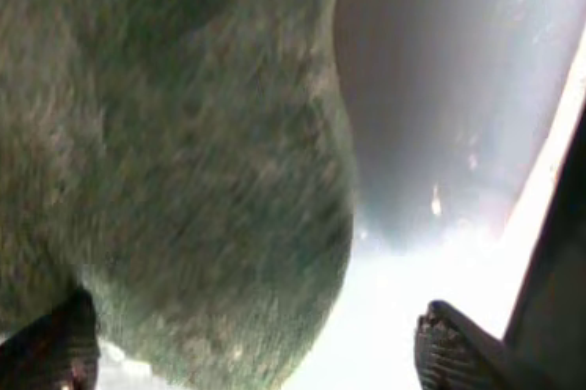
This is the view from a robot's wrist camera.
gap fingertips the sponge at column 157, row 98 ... 4.7 cm.
